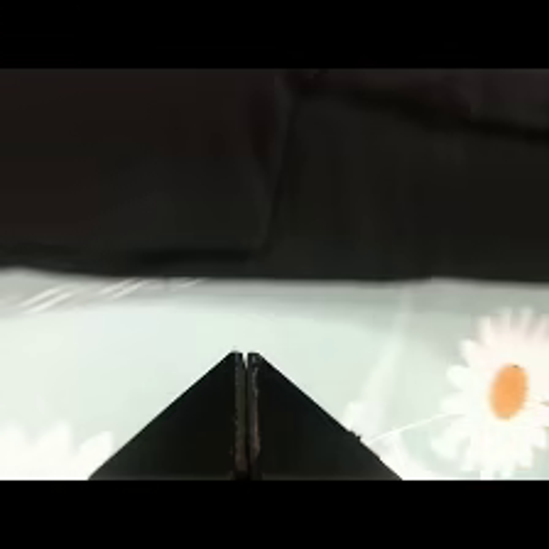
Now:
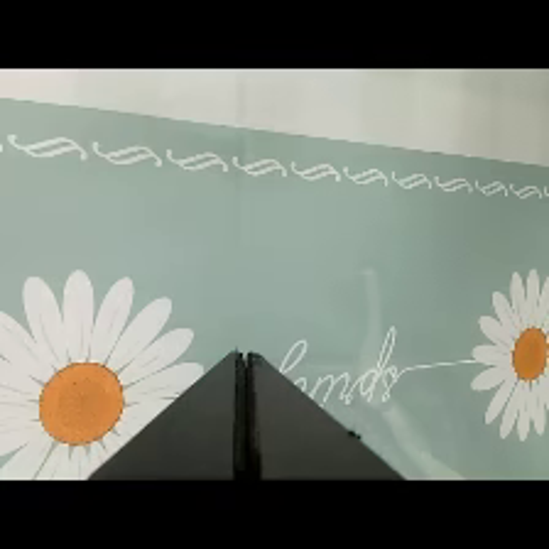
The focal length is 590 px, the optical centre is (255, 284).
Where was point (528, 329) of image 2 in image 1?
[503, 364]
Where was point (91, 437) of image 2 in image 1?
out of view
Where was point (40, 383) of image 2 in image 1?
out of view
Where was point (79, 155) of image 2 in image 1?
out of view
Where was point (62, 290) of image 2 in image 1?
out of view
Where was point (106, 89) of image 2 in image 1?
out of view
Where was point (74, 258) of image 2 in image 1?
out of view
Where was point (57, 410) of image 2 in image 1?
out of view
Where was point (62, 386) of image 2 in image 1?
out of view
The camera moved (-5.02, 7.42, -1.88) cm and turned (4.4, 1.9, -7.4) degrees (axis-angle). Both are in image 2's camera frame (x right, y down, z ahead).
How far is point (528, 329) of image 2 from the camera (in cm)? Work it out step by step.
In image 1: (503, 364)
Lens distortion: small
With the camera's turn undone = (503, 364) rotated by (-4.4, -1.9, 7.4) degrees = (469, 440)
Shift in y = 440 - 329 = 111 px
Pixels from centre = 440 - 284 = 156 px
Depth = (focal length · move down - pixels from centre · move ahead) / shift = (590 · 7.42 - 156 · (-1.88)) / 111 = (4377.8 - (-293.28)) / 111 = 4671.08 / 111 = 42.1 cm
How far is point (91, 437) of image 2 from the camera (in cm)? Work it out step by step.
In image 1: out of view, so can't triangulate
Estimated depth ≈ 27.0 cm
